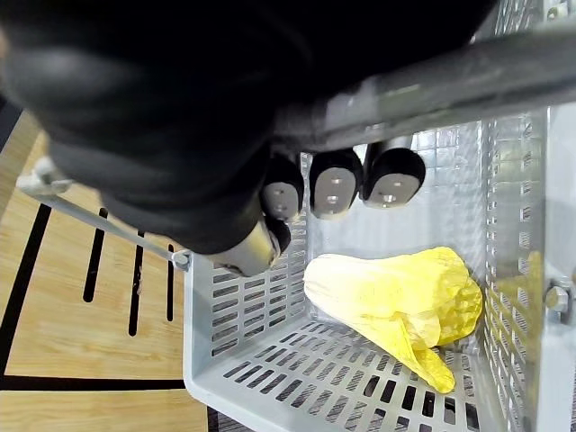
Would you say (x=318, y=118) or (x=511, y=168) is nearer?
(x=318, y=118)

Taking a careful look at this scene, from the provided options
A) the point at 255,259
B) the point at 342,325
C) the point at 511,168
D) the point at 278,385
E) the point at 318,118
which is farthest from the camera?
the point at 342,325

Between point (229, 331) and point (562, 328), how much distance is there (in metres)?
0.254

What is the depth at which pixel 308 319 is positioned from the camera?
1.159 ft

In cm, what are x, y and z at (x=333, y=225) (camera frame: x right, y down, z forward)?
(7.4, -0.3, 39.1)

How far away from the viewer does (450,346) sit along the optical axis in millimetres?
279

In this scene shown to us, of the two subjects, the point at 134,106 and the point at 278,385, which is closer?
the point at 134,106

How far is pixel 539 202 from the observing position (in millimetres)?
109

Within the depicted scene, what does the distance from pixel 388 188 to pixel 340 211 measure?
2.2 centimetres

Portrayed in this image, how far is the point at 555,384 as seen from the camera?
0.096m

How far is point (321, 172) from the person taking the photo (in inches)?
3.43

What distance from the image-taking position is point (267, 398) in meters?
0.229

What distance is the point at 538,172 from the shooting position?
0.110 meters

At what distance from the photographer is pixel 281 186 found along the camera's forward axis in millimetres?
86

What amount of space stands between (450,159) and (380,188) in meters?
0.241

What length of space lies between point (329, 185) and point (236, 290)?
0.225m

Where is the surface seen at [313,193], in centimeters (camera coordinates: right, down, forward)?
(1.2, -1.2, 9.9)

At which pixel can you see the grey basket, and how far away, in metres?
(244,359), 0.280 metres
